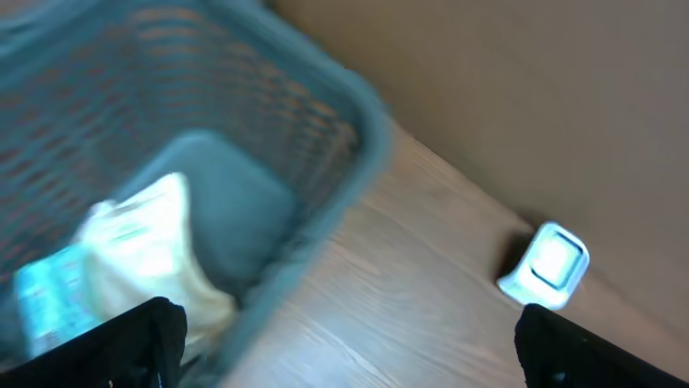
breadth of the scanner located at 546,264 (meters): 0.14
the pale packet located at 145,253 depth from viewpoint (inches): 17
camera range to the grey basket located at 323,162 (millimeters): 423
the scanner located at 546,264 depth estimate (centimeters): 56
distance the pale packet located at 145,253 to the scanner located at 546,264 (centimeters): 58
